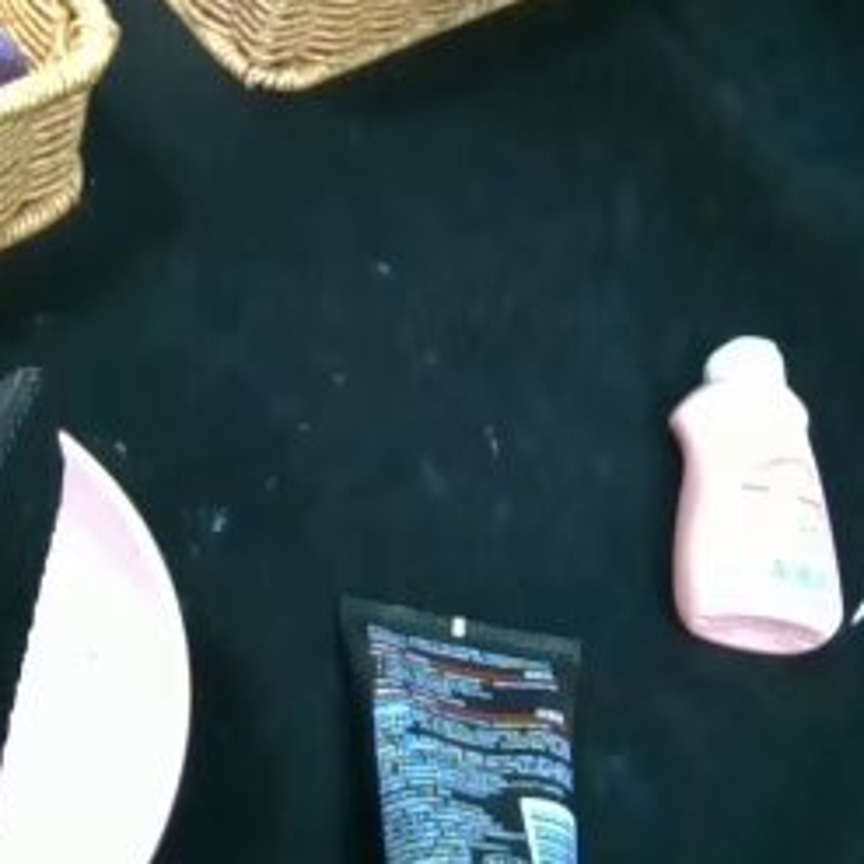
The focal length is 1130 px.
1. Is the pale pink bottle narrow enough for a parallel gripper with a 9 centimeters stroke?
Yes.
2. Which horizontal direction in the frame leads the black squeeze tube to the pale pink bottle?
Right.
